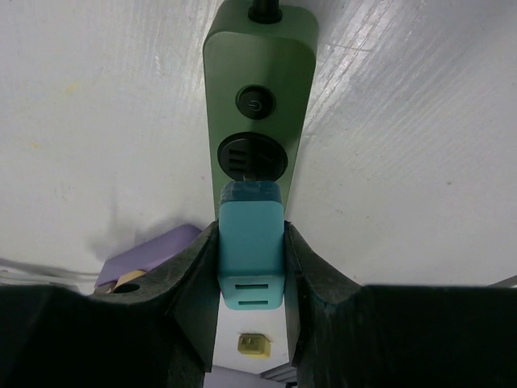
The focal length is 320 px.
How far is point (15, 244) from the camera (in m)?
0.351
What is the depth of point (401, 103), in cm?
16.3
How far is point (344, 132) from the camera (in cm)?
18.2
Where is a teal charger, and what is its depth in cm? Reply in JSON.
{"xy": [241, 212], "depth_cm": 13.4}
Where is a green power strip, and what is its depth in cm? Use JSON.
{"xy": [259, 65], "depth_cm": 12.6}
